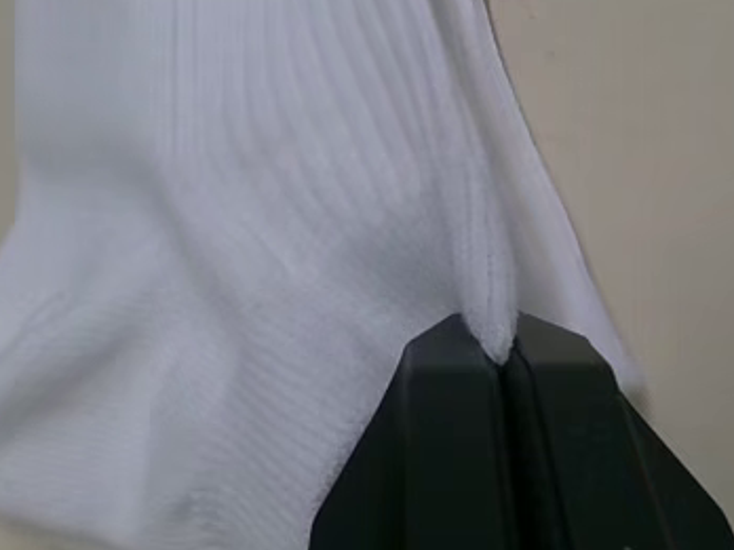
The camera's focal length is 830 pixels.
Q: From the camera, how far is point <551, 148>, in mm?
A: Close to 126mm.
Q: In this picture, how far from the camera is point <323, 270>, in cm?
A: 10.6cm, roughly.
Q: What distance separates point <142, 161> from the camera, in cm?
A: I'd estimate 12.3cm.
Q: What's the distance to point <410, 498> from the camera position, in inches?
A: The camera is 2.5in from point <410, 498>.
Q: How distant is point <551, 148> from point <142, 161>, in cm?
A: Roughly 6.1cm.
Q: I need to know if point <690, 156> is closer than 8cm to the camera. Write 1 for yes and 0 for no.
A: 0
